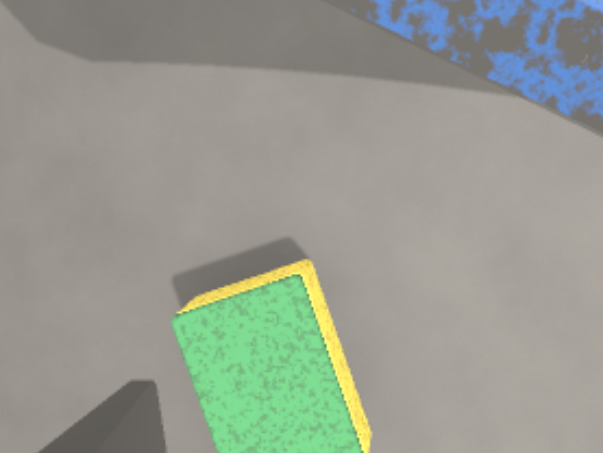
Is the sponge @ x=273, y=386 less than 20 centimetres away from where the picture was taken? No
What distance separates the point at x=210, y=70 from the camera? It's roughly 44.2 centimetres from the lens.
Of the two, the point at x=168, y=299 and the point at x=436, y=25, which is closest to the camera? Looks like the point at x=168, y=299.
